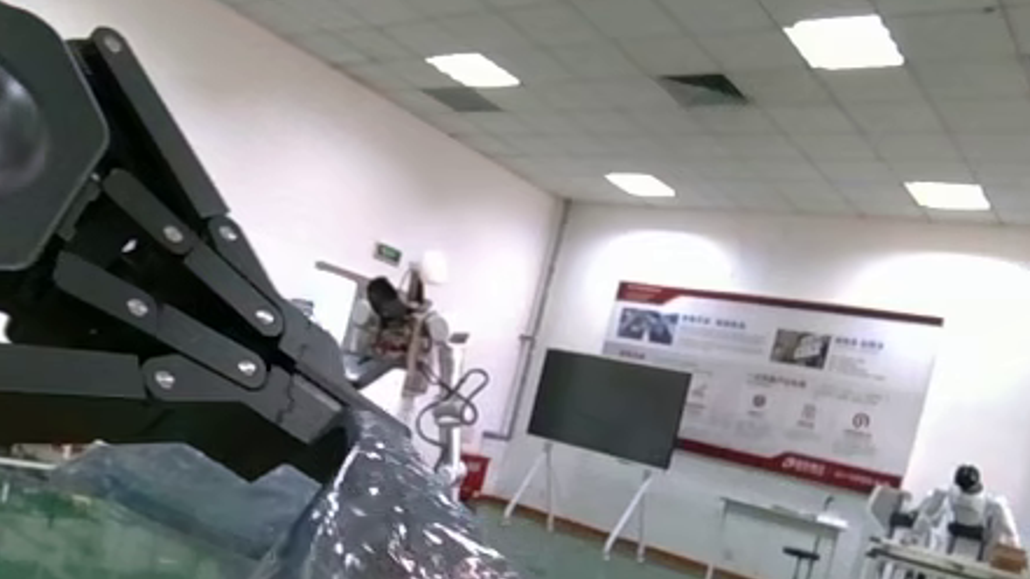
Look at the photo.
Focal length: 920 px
Compared to 0.5 m, is the dark board wider?
A) Yes
B) No
A

What's the camera depth reading for the dark board?
A) 15.1 m
B) 8.7 m
B

